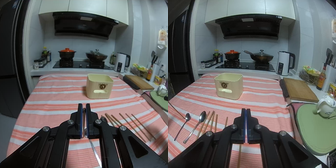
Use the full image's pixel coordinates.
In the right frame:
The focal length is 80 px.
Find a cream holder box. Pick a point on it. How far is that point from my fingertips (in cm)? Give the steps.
Where the fingertips would meet: at (245, 111), depth ≈ 12.9 cm
Cream holder box: at (229, 86), depth ≈ 45.1 cm
Forward = object depth - fingertip depth = 45.1 - 12.9 = 32.2 cm
Right of the fingertips ≈ -9.2 cm
Down from the fingertips ≈ -5.1 cm
Total distance = √(forward² + right² + down²) = √(32.2² + (-9.2)² + (-5.1)²) = 33.9 cm
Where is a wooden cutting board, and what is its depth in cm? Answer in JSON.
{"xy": [299, 89], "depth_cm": 44.6}
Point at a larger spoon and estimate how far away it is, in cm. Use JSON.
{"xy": [202, 117], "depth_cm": 32.8}
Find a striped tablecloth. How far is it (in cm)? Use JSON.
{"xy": [259, 98], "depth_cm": 49.6}
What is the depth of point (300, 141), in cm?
17.8
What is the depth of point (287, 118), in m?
0.33
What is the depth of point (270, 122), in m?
0.33
